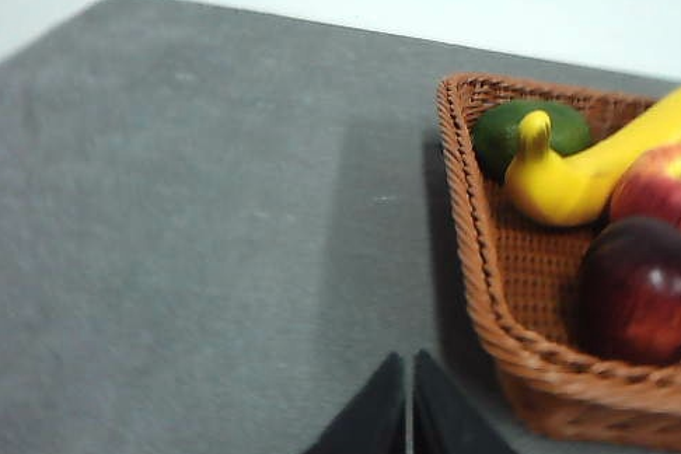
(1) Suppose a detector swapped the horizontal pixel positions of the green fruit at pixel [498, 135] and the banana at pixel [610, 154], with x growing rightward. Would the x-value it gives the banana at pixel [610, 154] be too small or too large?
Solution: Too small.
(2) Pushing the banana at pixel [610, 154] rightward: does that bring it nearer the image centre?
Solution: No.
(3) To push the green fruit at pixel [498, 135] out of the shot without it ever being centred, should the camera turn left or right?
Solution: Left.
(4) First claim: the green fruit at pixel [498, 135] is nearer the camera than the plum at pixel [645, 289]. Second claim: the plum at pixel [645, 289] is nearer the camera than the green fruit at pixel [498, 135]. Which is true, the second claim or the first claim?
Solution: The second claim.
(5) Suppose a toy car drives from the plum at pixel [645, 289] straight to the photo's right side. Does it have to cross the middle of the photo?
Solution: No.
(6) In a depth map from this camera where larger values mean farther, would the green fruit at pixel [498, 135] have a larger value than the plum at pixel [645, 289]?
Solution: Yes.
